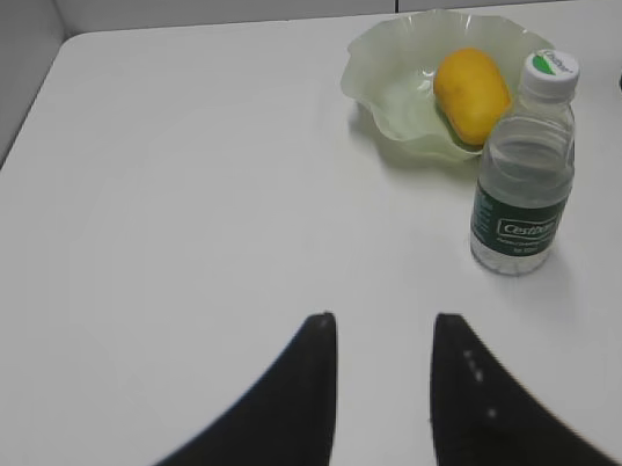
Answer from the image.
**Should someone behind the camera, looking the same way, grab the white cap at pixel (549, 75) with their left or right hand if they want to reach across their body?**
Left.

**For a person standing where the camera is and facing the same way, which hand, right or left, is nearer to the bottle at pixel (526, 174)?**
Right.

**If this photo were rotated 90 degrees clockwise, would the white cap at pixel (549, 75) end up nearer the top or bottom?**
Bottom.

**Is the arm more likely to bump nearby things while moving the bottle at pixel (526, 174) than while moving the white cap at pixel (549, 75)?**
Yes.

